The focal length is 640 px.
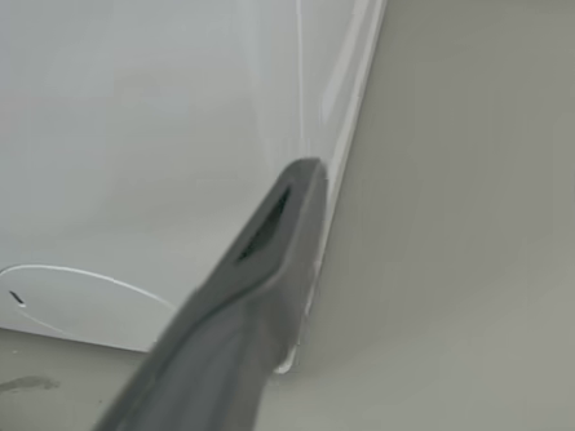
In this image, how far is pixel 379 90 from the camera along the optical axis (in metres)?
0.67

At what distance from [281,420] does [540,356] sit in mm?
198

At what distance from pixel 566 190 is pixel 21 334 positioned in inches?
18.16

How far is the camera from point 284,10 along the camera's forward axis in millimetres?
255

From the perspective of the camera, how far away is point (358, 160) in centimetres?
61.2

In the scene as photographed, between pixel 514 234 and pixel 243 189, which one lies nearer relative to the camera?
pixel 243 189

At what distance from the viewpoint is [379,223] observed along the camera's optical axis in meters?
0.57

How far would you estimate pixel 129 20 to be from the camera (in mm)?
225

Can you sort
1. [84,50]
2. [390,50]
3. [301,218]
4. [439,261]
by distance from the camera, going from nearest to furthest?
[301,218], [84,50], [439,261], [390,50]

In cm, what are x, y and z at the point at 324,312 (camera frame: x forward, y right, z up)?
(52.2, 3.1, -7.6)

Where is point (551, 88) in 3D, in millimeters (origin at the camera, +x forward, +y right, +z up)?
(648, 284, 137)

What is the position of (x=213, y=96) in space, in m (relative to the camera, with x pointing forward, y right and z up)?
(0.247, -0.027, 0.045)

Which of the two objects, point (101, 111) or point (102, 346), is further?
point (102, 346)

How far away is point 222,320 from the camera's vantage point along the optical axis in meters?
0.09

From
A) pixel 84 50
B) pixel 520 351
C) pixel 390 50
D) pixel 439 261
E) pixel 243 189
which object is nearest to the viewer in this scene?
pixel 84 50

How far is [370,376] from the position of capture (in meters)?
0.49

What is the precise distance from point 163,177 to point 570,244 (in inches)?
15.12

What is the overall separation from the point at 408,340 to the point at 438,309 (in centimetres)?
3.6

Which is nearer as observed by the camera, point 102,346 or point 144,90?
point 144,90

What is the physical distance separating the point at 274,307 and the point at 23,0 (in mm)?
182

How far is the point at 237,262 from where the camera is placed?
96 millimetres

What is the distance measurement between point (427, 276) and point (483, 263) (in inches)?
2.01

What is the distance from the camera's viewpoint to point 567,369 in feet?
1.54
